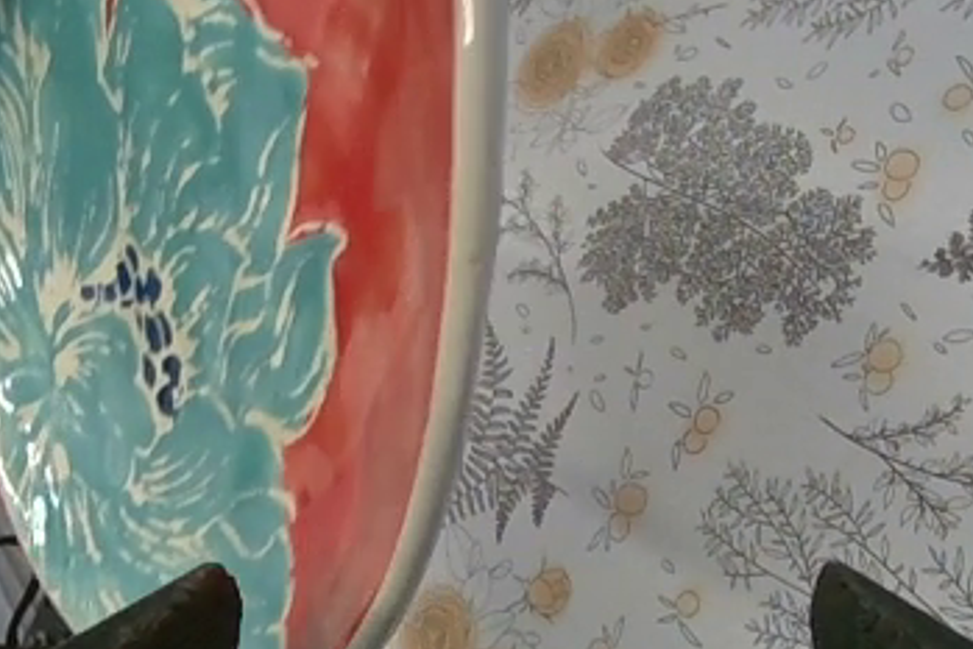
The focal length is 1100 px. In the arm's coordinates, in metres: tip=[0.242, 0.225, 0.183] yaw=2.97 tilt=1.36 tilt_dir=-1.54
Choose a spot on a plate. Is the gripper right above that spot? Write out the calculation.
Plate: at (204, 115)
Spot straight below the gripper: (520, 587)
Offset right in the picture ≈ -0.033 m
Offset up in the picture ≈ 0.075 m
Picture right, in the arm's axes = (cos(yaw), sin(yaw)) = (cos(2.97), sin(2.97)) = (-0.985, 0.171)
Picture up, in the arm's axes = (-sin(yaw), cos(yaw)) = (-0.171, -0.985)
Move = offset right * picture right + offset up * picture up = -0.033 * (-0.985, 0.171) + 0.075 * (-0.171, -0.985) = (0.020, -0.080) m
Goal = tip + move = (0.242, 0.225) + (0.020, -0.080) = (0.262, 0.145) m
Distance to move = sqrt(0.020^2 + (-0.080)^2) = 0.082 m
Lined up (within 0.02 m)? 0.082 >= 0.02, so no
